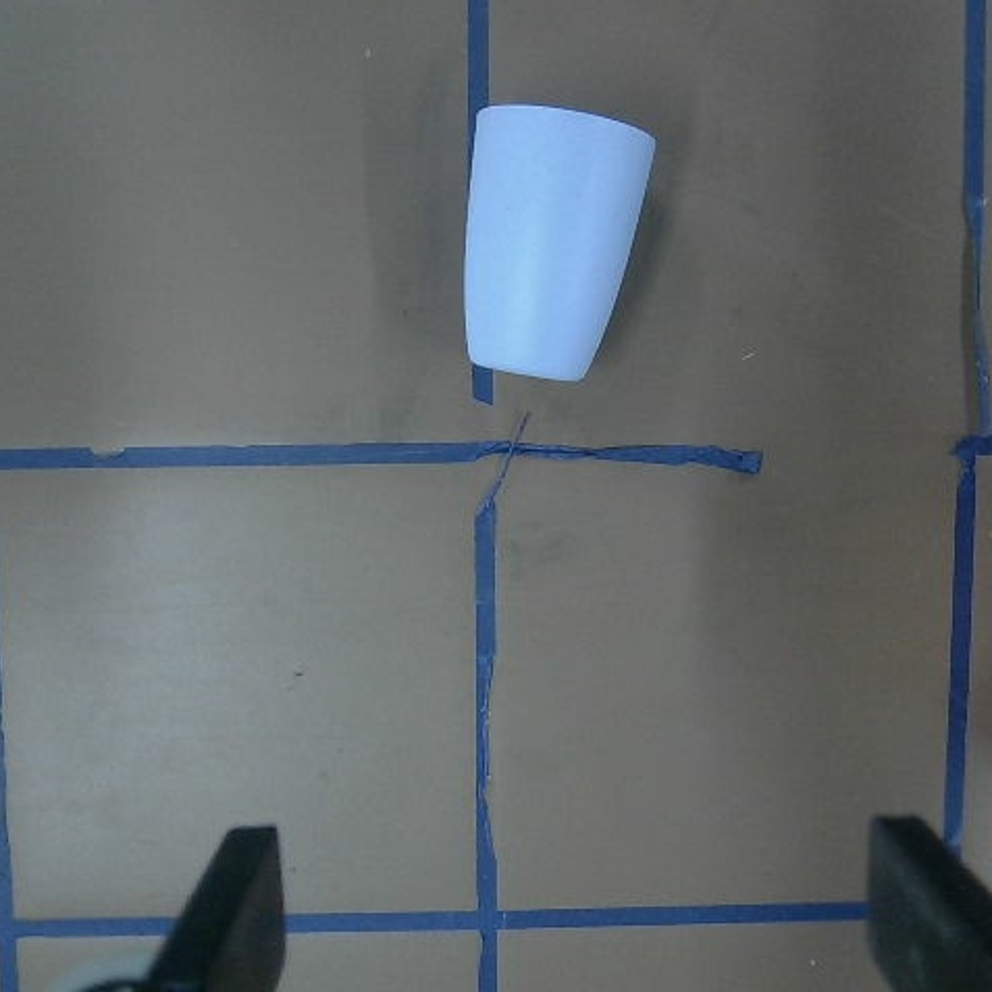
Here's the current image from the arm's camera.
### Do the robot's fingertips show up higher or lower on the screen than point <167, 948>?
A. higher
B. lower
A.

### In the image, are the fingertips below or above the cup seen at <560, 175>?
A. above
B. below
B.

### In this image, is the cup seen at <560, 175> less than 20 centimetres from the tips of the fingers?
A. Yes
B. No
B.

